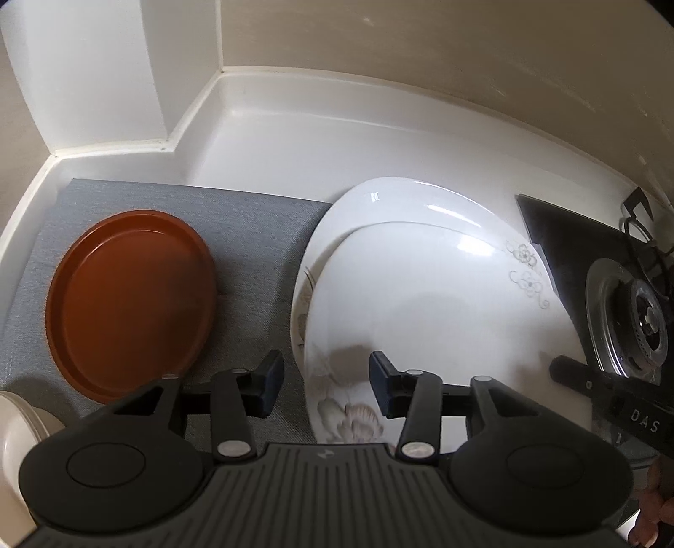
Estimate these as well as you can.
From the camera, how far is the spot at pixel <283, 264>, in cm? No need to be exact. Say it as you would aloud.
twenty-three centimetres
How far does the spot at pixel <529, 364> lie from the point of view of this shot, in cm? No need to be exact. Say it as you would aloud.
eighteen centimetres
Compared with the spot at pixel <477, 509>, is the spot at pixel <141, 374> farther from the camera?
yes
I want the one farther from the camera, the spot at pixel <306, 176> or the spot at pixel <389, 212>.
the spot at pixel <306, 176>
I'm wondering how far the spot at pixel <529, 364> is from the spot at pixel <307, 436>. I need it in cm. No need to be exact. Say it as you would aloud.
sixteen centimetres
